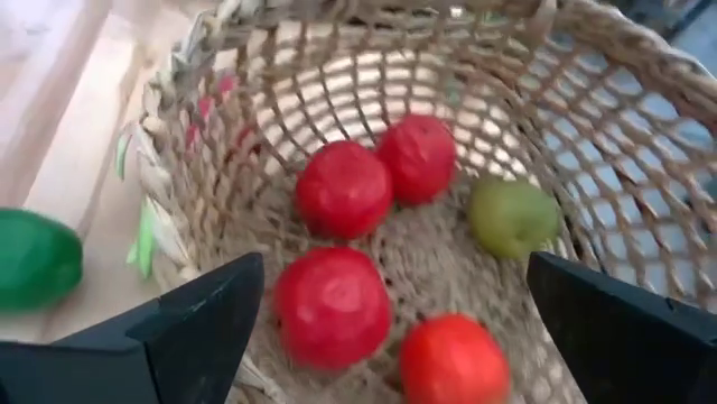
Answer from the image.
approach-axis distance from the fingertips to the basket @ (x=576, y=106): 179mm
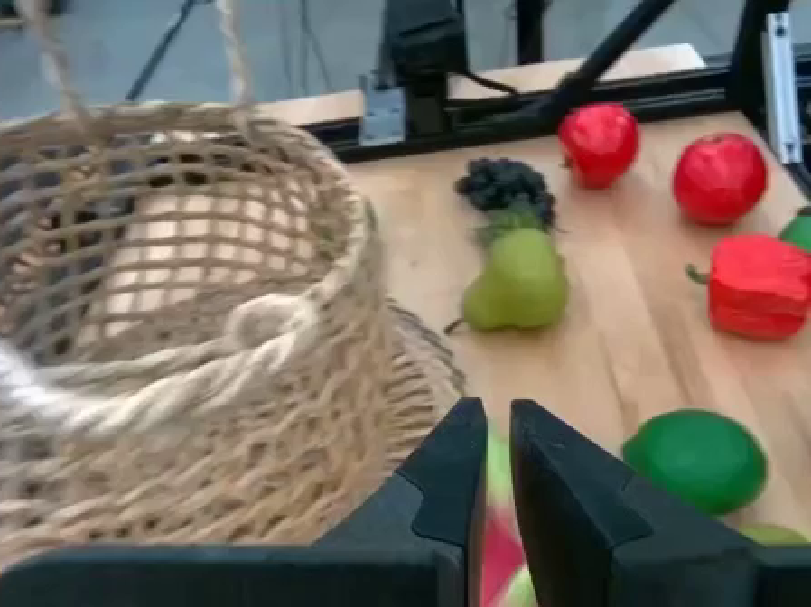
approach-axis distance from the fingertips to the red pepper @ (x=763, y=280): 321mm
